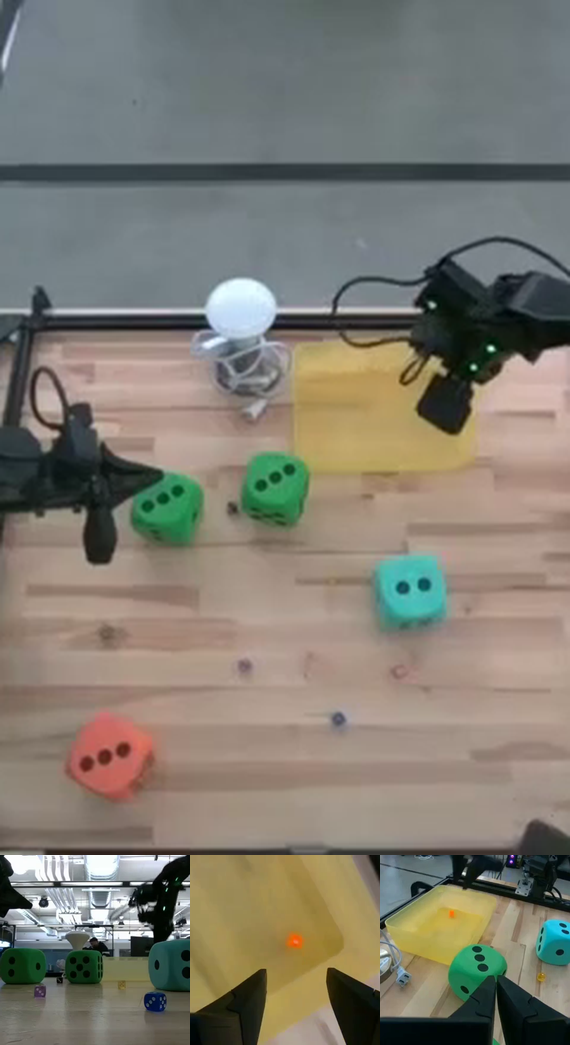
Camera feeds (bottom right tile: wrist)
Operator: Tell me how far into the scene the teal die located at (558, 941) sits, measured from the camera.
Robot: 357 millimeters
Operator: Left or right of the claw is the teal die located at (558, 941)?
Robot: right
